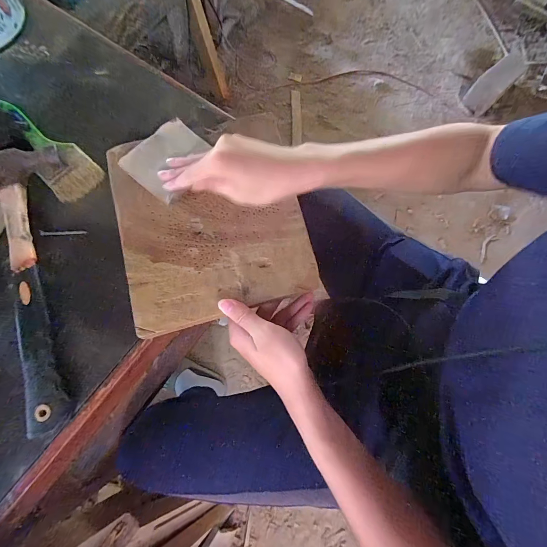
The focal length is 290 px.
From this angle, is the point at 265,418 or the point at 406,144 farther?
the point at 265,418

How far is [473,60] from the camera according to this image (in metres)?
1.378

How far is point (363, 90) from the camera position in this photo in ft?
4.391

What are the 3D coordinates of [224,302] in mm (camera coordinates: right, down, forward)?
(-55, 33, 326)

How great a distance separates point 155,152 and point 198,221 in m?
0.113

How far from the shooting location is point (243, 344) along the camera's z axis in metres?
0.323

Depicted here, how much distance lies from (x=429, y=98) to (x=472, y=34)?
0.452 metres

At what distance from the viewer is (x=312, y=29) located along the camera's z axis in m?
1.423

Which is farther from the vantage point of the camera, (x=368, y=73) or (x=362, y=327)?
(x=368, y=73)

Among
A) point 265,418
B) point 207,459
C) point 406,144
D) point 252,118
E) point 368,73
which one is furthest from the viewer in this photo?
point 368,73

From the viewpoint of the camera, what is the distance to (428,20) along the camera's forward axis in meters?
1.464

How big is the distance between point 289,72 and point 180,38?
1.718 ft

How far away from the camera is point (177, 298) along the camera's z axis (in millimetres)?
332

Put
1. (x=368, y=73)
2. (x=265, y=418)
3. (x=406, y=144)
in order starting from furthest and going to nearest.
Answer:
1. (x=368, y=73)
2. (x=265, y=418)
3. (x=406, y=144)

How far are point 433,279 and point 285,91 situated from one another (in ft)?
3.963

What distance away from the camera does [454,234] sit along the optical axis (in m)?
1.193

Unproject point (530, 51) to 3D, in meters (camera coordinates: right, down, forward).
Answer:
(1.241, -1.075, 1.409)

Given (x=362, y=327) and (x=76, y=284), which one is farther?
(x=362, y=327)

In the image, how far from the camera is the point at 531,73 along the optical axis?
1.258m

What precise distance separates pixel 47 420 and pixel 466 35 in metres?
2.082

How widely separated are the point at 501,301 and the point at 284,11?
5.446 feet

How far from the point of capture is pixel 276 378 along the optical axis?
0.309 metres

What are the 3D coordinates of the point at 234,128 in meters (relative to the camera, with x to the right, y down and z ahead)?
(-0.164, -0.612, 1.230)
